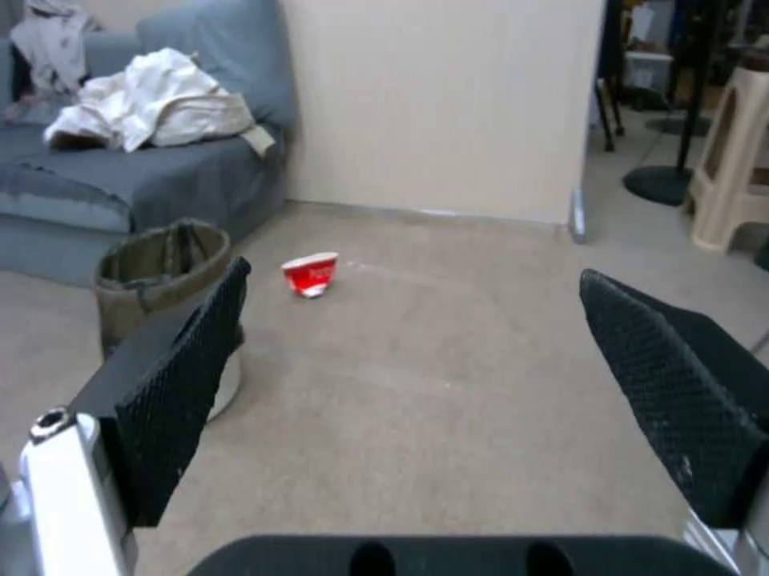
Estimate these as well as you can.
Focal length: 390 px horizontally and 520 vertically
what length is the red cup at <310, 274>
Use inches. Format: JSON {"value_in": 5.3}
Which one is closer up, the red cup at <310, 274> or the trash can at <164, 289>? Format: JSON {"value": "trash can"}
